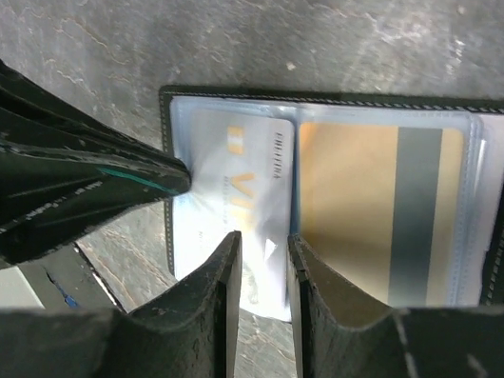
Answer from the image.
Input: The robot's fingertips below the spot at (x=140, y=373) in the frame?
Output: No.
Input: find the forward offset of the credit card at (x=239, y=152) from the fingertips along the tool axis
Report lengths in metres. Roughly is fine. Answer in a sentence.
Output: For the fingertips to be even with the credit card at (x=239, y=152), the arm must advance 0.03 m.
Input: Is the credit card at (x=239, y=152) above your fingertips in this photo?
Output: Yes.
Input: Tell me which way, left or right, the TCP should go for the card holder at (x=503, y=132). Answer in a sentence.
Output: In this image, the card holder at (x=503, y=132) sits on the gripper's right.
